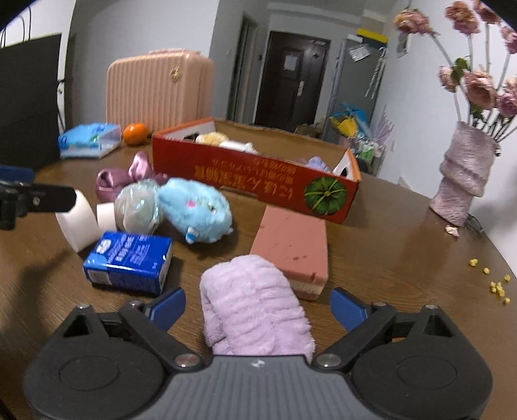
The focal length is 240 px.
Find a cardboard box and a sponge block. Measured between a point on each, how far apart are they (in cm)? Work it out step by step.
Cardboard box: pixel (271, 177), depth ≈ 32.4 cm
Sponge block: pixel (291, 239), depth ≈ 22.9 cm
Gap in the image plane ≈ 8.4 cm
Depth gap = 32.4 − 22.9 = 9.5 cm
Total distance = √(gap in the image plane² + depth gap²) = √(8.4² + 9.5²) = 12.7 cm
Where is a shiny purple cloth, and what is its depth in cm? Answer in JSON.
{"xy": [112, 180], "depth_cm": 24.4}
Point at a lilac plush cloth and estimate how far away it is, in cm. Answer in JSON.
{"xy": [254, 314], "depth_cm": 11.5}
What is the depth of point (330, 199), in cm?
31.6
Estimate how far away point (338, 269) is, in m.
0.255
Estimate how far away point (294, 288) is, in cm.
20.0
